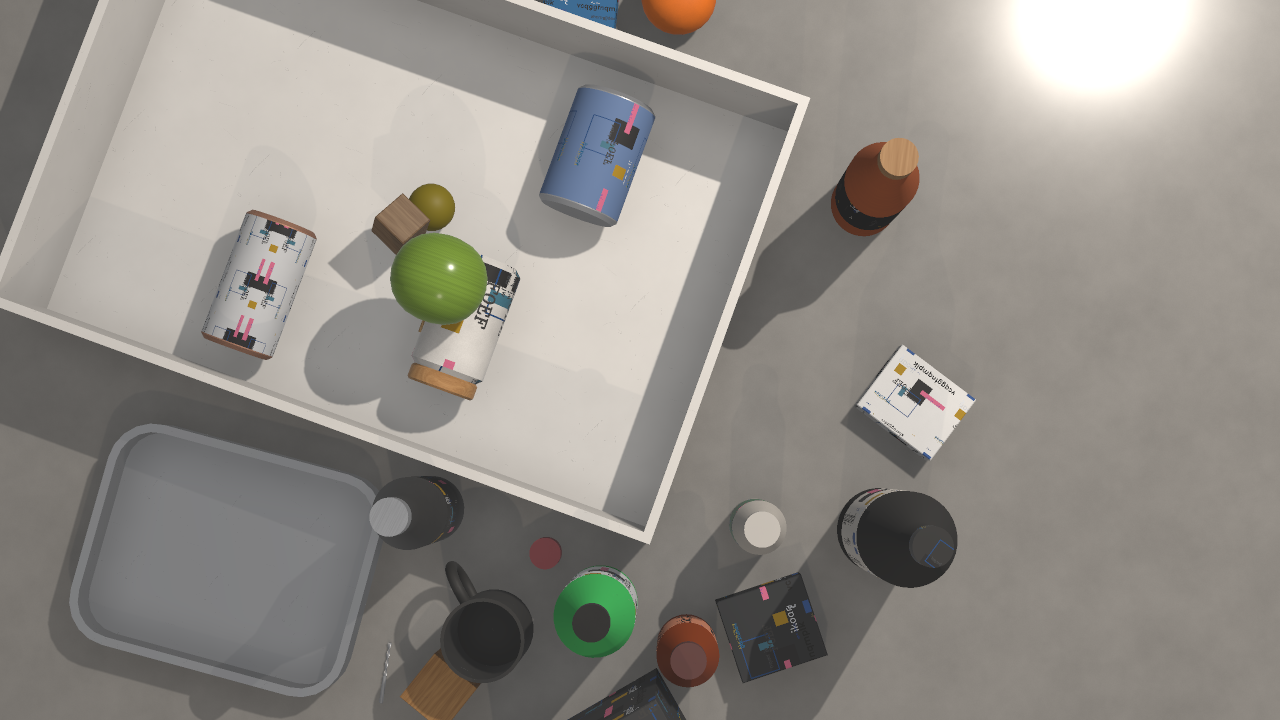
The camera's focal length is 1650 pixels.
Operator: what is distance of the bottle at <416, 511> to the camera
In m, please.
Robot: 1.31 metres.
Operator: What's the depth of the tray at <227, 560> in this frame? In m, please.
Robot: 1.49 metres.
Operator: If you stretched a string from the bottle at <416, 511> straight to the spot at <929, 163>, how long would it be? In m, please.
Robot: 0.57 metres.
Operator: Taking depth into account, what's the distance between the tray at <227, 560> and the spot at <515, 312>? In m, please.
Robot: 0.34 metres.
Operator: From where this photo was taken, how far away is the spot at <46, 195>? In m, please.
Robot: 1.42 metres.
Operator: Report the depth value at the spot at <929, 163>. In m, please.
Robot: 1.51 metres.
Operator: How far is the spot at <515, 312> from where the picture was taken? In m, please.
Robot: 1.50 metres.
